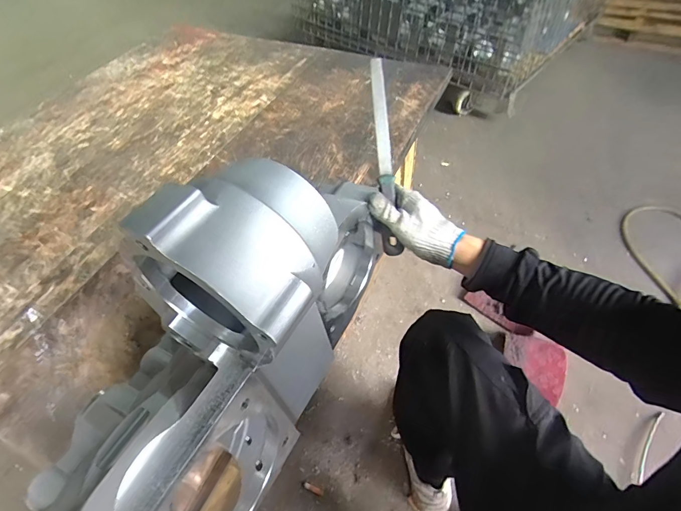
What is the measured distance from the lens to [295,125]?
2.830 ft

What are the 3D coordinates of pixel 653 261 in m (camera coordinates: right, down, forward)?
(0.928, 0.017, 1.132)

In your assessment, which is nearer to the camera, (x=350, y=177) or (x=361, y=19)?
(x=350, y=177)

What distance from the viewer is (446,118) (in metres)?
1.728

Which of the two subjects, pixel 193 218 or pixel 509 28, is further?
pixel 509 28

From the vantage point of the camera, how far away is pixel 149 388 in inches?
14.64

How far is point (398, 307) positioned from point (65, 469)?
88.2 centimetres

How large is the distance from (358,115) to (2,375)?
780 millimetres

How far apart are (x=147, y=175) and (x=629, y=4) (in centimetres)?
209.1

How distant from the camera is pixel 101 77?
1068 mm

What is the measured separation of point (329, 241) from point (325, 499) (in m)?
0.779

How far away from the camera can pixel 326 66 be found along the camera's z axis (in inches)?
43.34

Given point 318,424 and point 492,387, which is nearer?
point 492,387

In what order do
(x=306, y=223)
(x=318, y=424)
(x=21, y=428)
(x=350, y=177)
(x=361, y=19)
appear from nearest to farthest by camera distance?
1. (x=306, y=223)
2. (x=21, y=428)
3. (x=350, y=177)
4. (x=318, y=424)
5. (x=361, y=19)

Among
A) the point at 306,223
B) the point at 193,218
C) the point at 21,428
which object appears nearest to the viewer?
the point at 193,218

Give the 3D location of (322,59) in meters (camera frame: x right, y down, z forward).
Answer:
(-0.051, -0.562, 1.095)

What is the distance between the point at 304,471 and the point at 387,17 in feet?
6.126

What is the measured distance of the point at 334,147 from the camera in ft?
2.640

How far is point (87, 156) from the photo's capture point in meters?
0.834

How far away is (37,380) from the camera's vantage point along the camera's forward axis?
1.731 ft

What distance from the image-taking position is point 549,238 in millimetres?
1197

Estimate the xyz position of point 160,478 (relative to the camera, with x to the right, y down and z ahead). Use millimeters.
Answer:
(-130, 161, 276)

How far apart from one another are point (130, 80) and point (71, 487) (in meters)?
1.044
